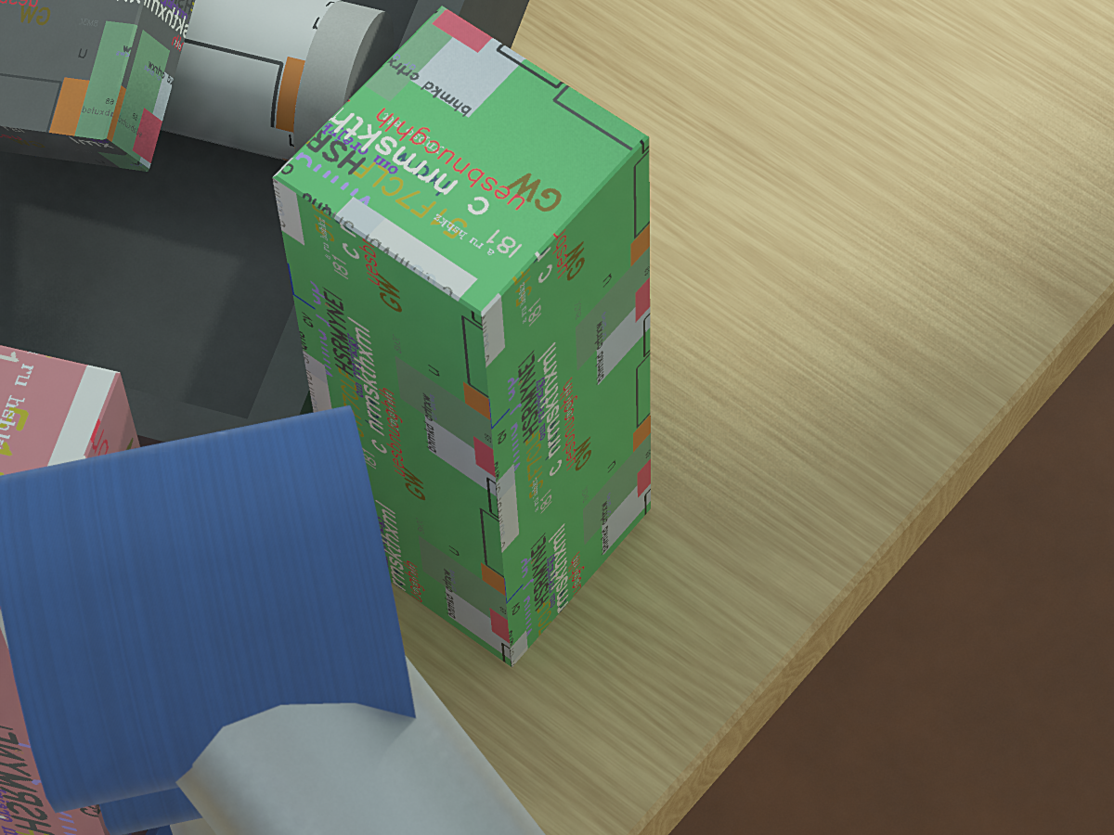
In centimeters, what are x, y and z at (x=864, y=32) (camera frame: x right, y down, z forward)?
(10.2, -12.8, 113.1)

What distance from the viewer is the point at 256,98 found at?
1068mm

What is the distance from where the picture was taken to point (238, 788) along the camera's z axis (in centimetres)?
66.0

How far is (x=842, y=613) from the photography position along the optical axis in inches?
40.82

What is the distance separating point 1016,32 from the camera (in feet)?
3.706

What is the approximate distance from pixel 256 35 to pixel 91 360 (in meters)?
0.115

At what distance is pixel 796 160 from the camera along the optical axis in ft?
3.629

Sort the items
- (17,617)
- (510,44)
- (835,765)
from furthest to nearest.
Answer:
(835,765) → (510,44) → (17,617)

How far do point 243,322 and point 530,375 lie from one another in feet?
0.676

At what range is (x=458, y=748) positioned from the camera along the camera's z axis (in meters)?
0.671

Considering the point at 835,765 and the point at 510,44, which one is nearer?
the point at 510,44

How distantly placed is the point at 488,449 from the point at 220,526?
25.6 centimetres

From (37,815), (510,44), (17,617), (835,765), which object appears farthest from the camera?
(835,765)

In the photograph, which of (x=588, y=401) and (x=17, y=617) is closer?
(x=17, y=617)

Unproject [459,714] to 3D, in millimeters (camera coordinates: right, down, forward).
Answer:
(-29, 88, 1011)

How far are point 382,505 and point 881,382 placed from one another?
0.570 feet

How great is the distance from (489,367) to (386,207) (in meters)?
0.049

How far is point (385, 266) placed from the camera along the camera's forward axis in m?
0.860

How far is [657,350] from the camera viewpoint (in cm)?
107.2

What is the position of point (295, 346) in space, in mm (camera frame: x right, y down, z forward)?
(-76, -21, 988)

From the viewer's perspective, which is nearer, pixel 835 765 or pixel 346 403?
pixel 346 403

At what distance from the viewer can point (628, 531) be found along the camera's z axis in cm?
103.7

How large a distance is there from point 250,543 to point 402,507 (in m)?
0.329
